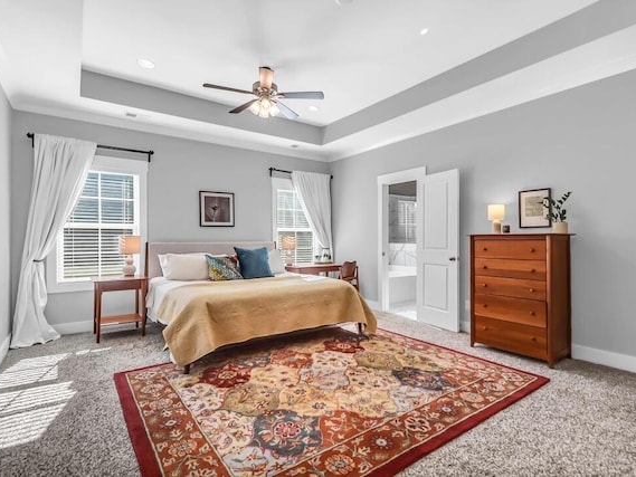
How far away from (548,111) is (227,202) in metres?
4.22

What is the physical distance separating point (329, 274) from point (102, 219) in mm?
3531

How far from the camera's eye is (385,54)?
3453 millimetres

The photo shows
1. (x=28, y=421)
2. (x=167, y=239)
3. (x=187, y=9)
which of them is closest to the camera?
(x=28, y=421)

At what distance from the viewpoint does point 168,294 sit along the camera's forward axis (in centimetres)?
367

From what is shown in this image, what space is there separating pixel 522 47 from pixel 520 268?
1.99 metres

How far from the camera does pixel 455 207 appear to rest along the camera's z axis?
4.34m

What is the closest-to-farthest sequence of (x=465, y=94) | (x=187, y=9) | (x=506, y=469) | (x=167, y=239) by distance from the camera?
1. (x=506, y=469)
2. (x=187, y=9)
3. (x=465, y=94)
4. (x=167, y=239)

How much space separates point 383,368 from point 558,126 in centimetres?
291

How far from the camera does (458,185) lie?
434 centimetres

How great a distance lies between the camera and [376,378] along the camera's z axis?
9.35ft

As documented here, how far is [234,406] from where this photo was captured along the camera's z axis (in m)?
2.42

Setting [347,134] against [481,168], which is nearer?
[481,168]

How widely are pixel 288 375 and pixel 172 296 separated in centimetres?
148

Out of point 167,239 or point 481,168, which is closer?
point 481,168

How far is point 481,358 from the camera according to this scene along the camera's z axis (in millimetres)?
3348

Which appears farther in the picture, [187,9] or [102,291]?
[102,291]

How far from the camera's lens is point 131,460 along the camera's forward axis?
5.97 feet

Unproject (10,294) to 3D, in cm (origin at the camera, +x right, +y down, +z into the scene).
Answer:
(-329, 60, 385)

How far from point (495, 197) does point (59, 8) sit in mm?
4250

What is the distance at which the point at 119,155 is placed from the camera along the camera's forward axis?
4.59 metres

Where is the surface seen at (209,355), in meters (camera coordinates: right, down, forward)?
(-1.05, 1.13, 3.45)

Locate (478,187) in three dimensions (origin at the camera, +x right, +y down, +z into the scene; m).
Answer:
(1.93, -0.62, 4.21)
